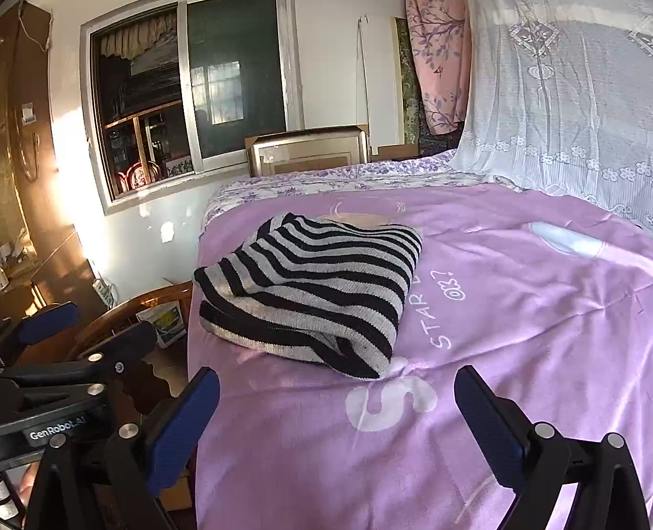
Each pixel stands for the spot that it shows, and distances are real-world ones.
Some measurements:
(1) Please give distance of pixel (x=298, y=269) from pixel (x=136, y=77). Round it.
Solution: Approximately 1.88 metres.
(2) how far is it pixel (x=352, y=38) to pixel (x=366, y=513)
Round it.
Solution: Approximately 1.76 metres.
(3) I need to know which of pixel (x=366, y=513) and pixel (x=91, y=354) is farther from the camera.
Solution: Pixel (x=366, y=513).
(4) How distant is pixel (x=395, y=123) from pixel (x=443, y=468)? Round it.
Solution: Approximately 1.67 metres.
